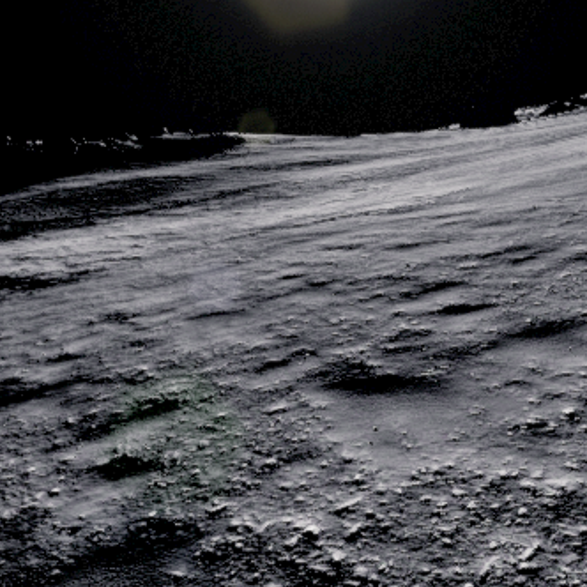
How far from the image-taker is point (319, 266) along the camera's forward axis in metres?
10.9

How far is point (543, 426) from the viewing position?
4.41 metres

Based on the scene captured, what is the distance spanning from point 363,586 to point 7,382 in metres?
6.68

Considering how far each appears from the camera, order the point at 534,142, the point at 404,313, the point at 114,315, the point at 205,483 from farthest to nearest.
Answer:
the point at 534,142 → the point at 114,315 → the point at 404,313 → the point at 205,483

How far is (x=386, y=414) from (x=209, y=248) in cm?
1276

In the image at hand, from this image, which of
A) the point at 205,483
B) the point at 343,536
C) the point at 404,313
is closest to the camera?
the point at 343,536

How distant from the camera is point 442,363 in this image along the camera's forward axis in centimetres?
571

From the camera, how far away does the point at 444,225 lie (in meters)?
12.3

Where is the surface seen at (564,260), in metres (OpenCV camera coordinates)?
(3.55, -0.51, 7.91)

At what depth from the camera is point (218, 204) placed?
32.8 metres

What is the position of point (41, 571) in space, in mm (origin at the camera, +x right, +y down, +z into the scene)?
(-1755, 1875, 4130)

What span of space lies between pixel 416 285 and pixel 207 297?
390 cm

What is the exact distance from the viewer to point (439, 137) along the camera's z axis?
78333 millimetres

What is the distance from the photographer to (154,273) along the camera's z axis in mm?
14577

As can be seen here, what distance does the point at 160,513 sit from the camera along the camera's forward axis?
14.5ft

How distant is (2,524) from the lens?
4785mm

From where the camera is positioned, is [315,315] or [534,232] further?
[534,232]

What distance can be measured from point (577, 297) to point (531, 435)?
2785 millimetres

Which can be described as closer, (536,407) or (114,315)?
(536,407)

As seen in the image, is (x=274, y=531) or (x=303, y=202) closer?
(x=274, y=531)

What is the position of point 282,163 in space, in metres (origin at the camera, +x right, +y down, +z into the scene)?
(-1.21, -12.88, 54.14)

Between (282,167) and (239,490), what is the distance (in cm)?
4824

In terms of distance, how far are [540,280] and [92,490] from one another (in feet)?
18.3
